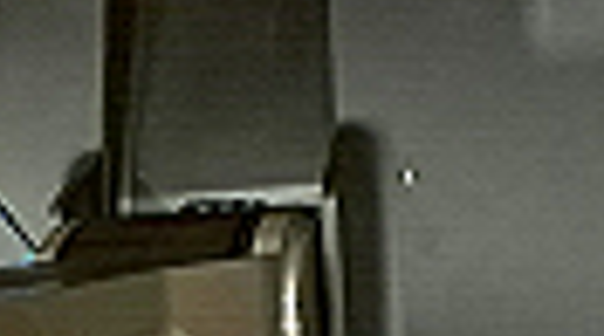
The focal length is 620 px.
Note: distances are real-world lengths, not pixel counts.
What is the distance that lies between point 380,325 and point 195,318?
0.14 metres

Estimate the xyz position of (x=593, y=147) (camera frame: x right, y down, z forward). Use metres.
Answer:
(0.171, -0.012, 0.365)

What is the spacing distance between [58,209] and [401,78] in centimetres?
28.8

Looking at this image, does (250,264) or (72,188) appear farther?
(72,188)

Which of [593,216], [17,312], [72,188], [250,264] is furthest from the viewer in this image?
[72,188]

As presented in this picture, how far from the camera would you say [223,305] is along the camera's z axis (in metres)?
0.29

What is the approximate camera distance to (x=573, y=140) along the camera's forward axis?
0.37m

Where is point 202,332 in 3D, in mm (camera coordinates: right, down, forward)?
(-44, 74, 273)

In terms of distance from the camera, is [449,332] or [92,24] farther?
[92,24]

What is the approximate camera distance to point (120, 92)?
1.665ft

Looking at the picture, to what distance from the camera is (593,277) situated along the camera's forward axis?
351 millimetres

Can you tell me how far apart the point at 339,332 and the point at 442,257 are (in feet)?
0.25

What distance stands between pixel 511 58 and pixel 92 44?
1.072ft

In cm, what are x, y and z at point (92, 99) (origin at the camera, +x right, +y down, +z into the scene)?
(-16.9, -5.5, 50.7)

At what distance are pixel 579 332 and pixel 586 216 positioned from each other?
0.07 metres

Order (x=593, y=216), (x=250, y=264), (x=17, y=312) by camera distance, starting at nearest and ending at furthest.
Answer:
(x=17, y=312) → (x=250, y=264) → (x=593, y=216)

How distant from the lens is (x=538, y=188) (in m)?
0.37

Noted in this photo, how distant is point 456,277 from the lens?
0.37 metres

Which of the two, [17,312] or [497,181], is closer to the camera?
[17,312]

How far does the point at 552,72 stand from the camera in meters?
0.38

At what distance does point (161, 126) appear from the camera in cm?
49.8

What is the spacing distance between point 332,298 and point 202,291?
114 mm

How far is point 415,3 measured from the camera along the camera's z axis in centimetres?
41.7
